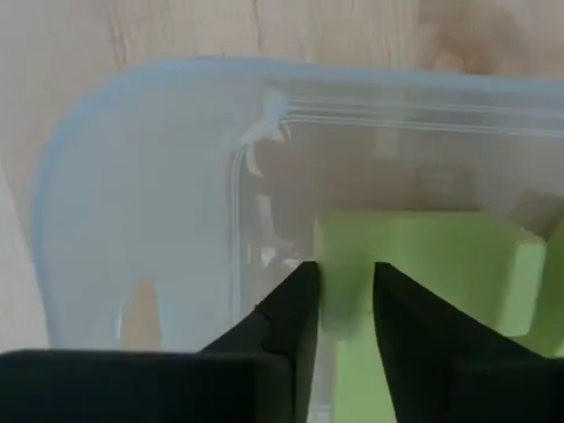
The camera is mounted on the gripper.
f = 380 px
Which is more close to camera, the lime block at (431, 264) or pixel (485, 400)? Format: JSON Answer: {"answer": "pixel (485, 400)"}
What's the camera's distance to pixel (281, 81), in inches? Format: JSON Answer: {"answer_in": 5.1}
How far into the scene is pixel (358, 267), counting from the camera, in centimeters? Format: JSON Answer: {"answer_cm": 11.2}
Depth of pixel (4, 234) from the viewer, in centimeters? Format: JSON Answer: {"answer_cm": 15.0}
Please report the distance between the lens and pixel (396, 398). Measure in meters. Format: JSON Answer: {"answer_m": 0.081}
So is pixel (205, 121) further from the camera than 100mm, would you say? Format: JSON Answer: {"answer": true}
